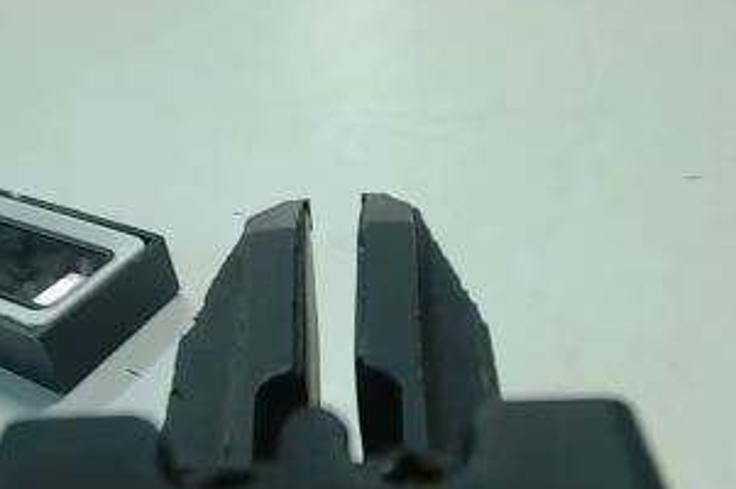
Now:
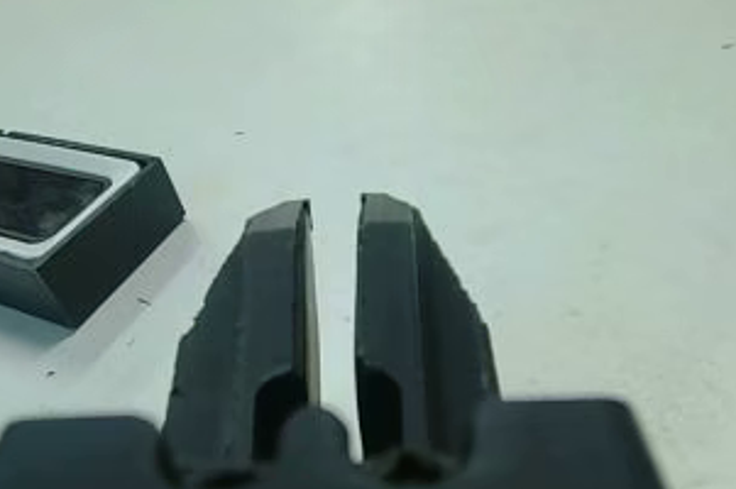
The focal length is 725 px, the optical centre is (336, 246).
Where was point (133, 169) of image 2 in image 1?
[137, 245]
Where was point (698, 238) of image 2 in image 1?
[653, 358]
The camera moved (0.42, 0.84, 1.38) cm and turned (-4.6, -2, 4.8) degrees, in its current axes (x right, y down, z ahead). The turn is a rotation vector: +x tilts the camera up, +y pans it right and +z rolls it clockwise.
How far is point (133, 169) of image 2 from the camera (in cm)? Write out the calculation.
Match in image 1: (137, 245)
Lens distortion: small
Corrected for the turn = (137, 245) rotated by (4.6, 2, -4.8) degrees = (162, 203)
Disparity in y = 203 - 169 = 34 px
Pixels from centre = 203 - 246 = -43 px
Depth = (focal length * move down - pixels from centre * move ahead) / disparity = (725 * 0.84 - (-43) * 1.38) / 34 = (609 - (-59.34)) / 34 = 668.34 / 34 = 19.7 cm
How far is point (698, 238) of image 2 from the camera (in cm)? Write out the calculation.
Match in image 1: (653, 358)
Lens distortion: small
Corrected for the turn = (653, 358) rotated by (4.6, 2, -4.8) degrees = (687, 272)
Disparity in y = 272 - 238 = 34 px
Pixels from centre = 272 - 246 = 26 px
Depth = (focal length * move down - pixels from centre * move ahead) / disparity = (725 * 0.84 - 26 * 1.38) / 34 = (609 - 35.88) / 34 = 573.12 / 34 = 16.9 cm
